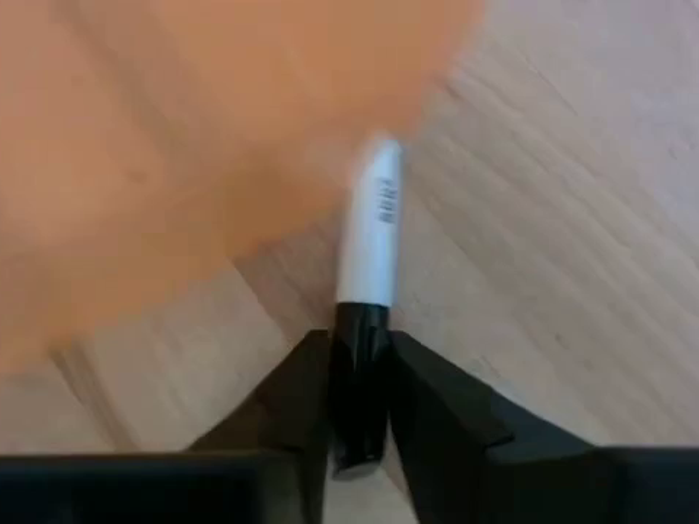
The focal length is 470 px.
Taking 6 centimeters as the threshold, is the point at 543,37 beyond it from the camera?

Yes.

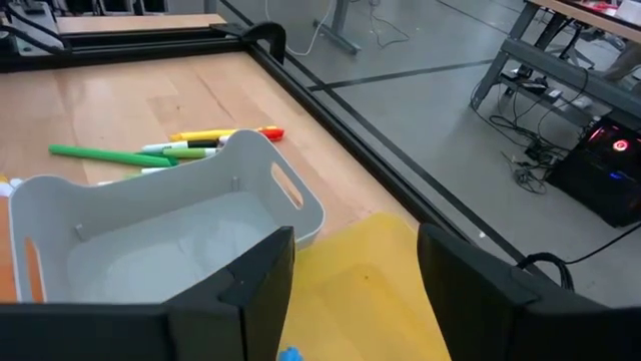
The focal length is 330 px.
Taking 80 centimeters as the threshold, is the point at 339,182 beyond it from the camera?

No.

